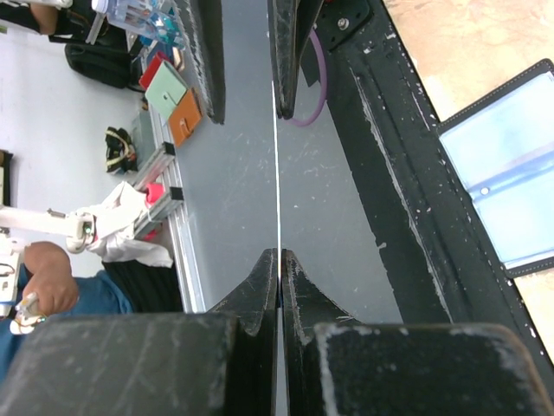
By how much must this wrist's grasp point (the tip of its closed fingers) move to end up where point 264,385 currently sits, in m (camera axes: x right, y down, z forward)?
(-0.002, 0.012, -0.090)

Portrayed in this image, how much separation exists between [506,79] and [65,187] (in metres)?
2.519

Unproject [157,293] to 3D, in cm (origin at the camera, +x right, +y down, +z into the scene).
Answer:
(-37.2, 23.6, 100.2)

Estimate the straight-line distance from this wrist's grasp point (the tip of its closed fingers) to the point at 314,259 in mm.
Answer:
307

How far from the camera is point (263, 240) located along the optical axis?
52.6 centimetres

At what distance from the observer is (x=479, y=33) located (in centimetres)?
31.5

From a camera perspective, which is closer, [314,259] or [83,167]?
[314,259]

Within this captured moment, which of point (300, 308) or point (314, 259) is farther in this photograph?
point (314, 259)

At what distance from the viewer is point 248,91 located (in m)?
0.559

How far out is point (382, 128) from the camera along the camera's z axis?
0.385 m

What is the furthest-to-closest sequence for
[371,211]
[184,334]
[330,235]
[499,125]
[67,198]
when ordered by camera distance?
[67,198]
[330,235]
[371,211]
[499,125]
[184,334]

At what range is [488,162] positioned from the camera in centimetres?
30.4

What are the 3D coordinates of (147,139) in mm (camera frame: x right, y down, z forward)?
(-996, -536, 2476)

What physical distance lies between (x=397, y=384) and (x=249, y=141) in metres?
0.545

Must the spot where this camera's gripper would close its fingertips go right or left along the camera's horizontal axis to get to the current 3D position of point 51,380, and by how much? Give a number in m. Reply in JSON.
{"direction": "left", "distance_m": 0.019}

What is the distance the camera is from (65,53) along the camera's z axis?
237.2 cm

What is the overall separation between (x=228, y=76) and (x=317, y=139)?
251 mm

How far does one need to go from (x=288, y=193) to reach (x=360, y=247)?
13.8 centimetres

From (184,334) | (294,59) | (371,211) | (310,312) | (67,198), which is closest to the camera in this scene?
(184,334)

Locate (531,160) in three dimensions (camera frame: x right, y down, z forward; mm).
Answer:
(207, -44, 281)

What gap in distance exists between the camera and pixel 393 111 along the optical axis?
37.4 cm

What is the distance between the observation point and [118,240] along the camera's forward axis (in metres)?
0.847

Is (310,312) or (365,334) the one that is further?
(310,312)

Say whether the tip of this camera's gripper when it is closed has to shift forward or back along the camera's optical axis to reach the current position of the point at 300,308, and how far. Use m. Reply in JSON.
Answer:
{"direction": "back", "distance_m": 0.069}

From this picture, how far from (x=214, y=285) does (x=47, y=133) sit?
2266 mm

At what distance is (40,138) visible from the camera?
220.1 centimetres
